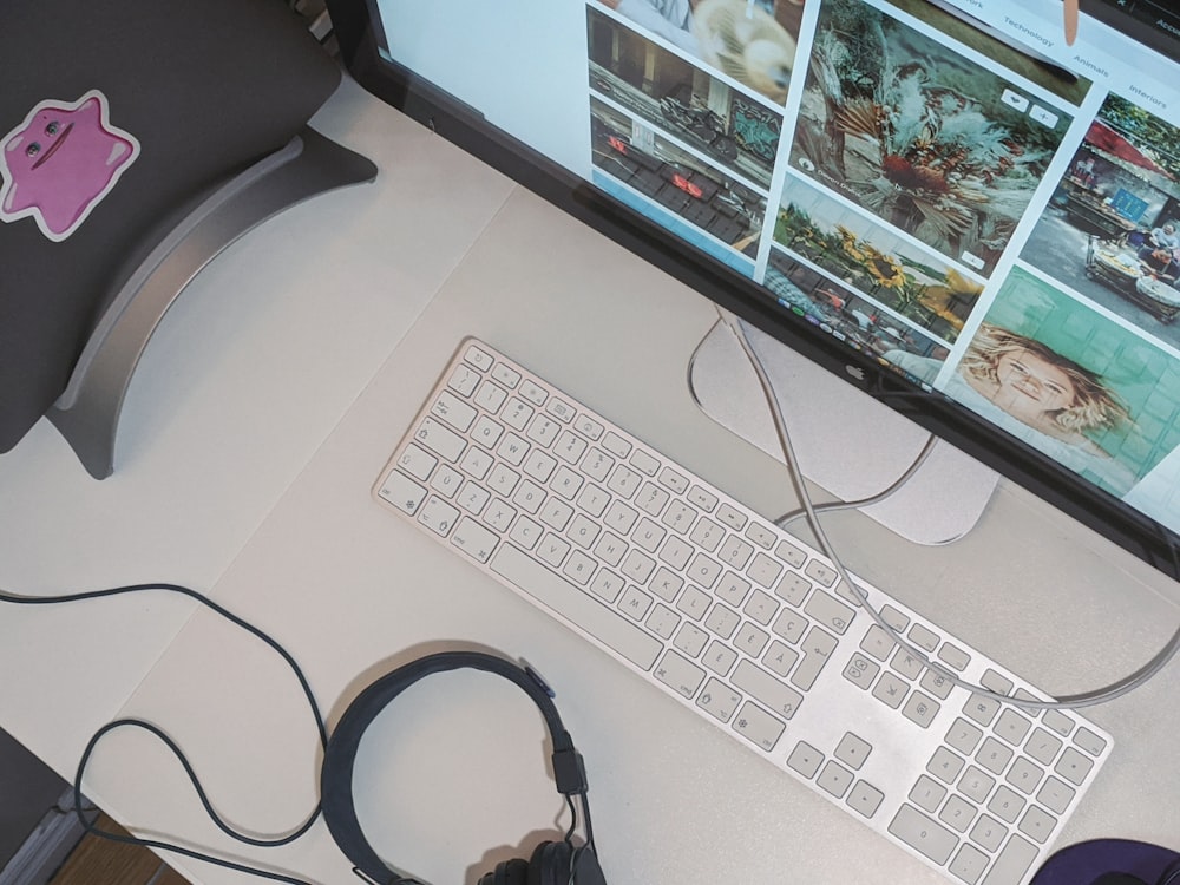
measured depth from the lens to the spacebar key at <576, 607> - 96.5 cm
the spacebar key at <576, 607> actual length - 10.5 cm
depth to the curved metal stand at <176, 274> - 99.9 cm
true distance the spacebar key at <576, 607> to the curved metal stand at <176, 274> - 29.6 cm
